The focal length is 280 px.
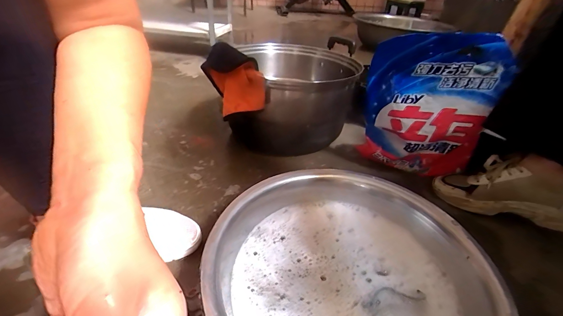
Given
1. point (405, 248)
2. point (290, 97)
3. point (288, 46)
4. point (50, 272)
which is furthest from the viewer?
point (288, 46)

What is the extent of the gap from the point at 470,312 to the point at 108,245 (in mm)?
386

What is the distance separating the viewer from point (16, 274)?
1.301 feet

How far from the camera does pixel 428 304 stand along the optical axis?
0.342m

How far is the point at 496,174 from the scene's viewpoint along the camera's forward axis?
515 mm

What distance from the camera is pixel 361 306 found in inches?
13.20

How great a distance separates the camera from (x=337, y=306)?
335 millimetres

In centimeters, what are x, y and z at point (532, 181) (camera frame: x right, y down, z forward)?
(43.8, 4.0, 48.3)

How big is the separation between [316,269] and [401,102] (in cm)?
38.2

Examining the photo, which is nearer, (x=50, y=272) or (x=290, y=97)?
(x=50, y=272)

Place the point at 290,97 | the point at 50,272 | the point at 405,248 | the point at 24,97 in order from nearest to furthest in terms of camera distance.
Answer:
1. the point at 50,272
2. the point at 24,97
3. the point at 405,248
4. the point at 290,97

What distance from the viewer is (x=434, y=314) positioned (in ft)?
1.093

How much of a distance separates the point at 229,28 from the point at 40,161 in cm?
140.3

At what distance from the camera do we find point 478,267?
0.338 meters

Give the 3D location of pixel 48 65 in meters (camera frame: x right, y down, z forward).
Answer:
(-0.205, -0.081, 0.244)

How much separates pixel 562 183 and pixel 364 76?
485 mm

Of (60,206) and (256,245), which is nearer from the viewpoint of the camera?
(60,206)

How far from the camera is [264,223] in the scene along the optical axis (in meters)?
0.439

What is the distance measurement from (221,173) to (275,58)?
0.377 m

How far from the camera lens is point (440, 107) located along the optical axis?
0.550 metres

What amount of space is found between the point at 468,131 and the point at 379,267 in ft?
1.203

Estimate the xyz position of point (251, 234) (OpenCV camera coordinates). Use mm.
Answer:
(-46, 114, 415)

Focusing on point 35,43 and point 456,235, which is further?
point 456,235
